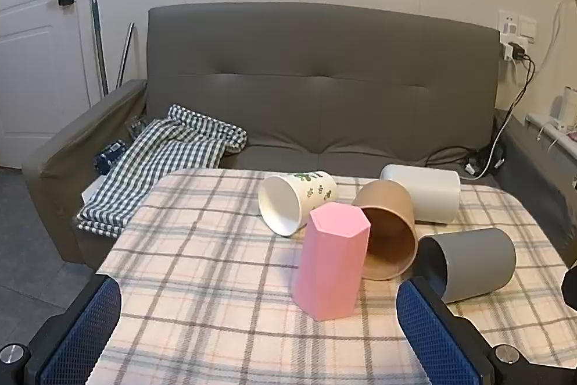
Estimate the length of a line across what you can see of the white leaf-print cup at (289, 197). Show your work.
Physical size: about 9.3 cm
Edges: (264, 220), (321, 171)
Apparent size = sqrt((321 - 264)^2 + (220 - 171)^2) = 75 px
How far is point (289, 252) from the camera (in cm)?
39.8
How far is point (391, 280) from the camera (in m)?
0.35
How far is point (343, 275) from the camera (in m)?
0.29
